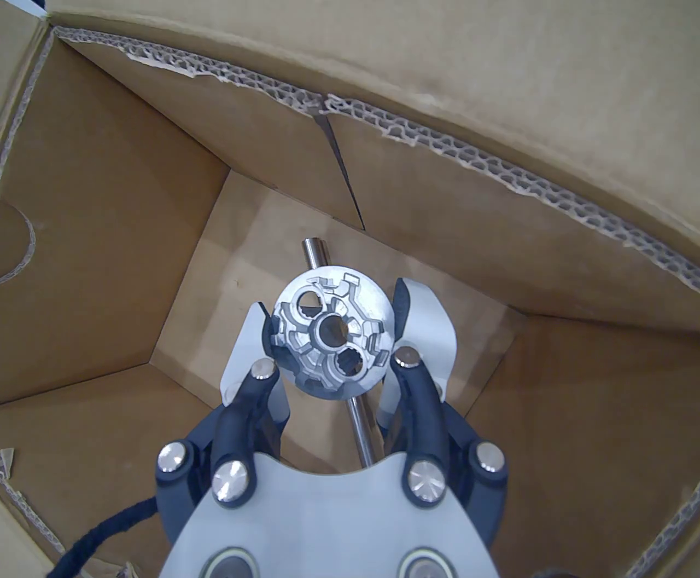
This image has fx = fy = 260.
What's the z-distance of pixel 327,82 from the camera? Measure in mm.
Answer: 68 mm
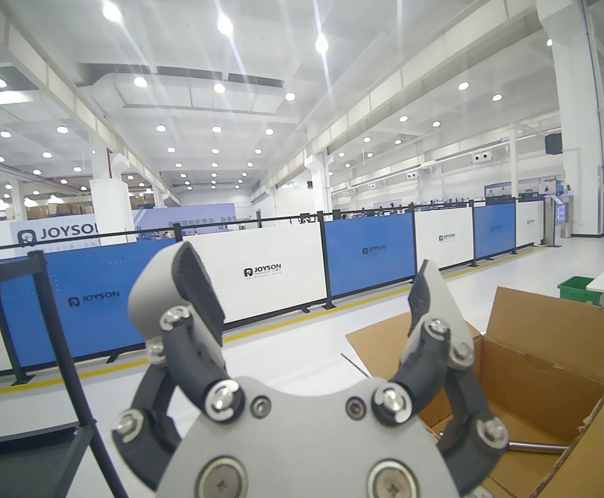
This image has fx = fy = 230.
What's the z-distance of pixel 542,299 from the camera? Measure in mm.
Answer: 422 mm
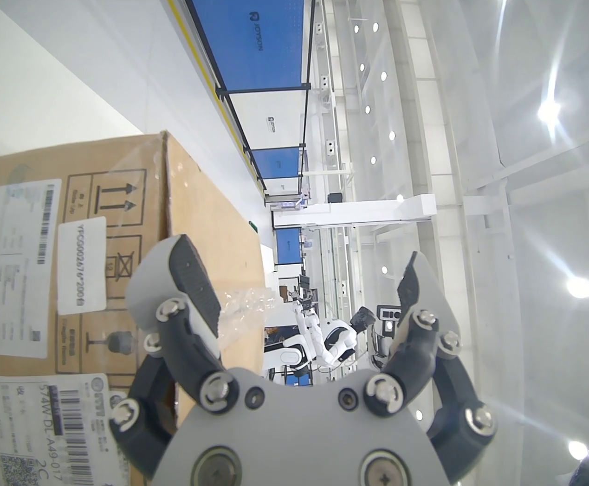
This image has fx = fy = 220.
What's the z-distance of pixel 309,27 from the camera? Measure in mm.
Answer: 1918 mm
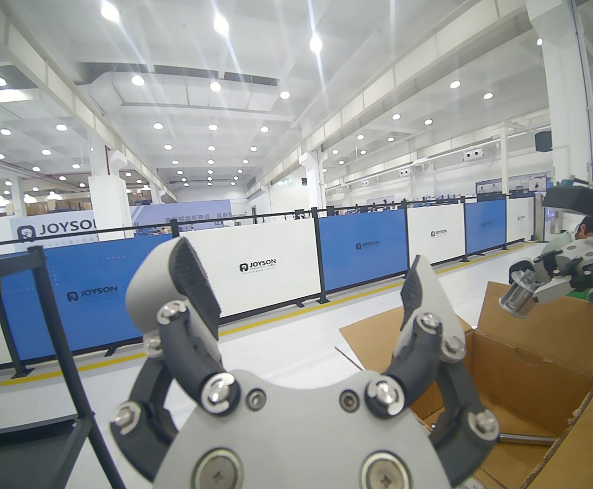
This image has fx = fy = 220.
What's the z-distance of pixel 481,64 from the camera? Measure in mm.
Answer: 5255 mm
